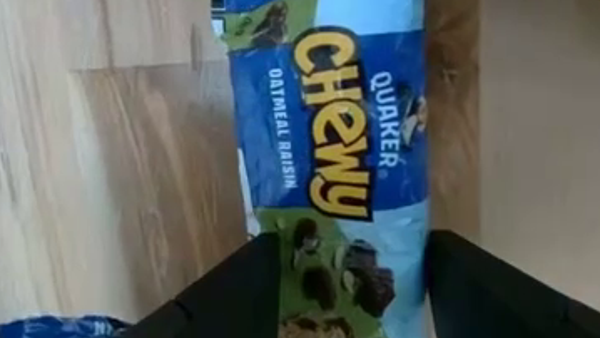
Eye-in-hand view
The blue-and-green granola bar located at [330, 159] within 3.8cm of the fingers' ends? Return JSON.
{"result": true}
